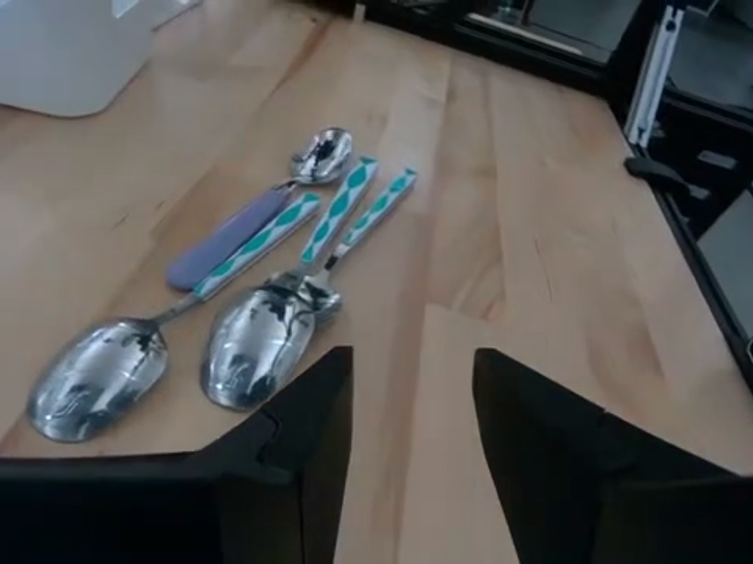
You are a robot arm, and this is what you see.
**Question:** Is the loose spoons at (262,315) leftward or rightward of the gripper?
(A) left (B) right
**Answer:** A

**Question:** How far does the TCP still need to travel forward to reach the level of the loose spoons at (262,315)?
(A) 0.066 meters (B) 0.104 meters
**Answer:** B

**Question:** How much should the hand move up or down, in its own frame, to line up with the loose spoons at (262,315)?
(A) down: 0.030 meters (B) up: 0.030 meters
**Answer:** A

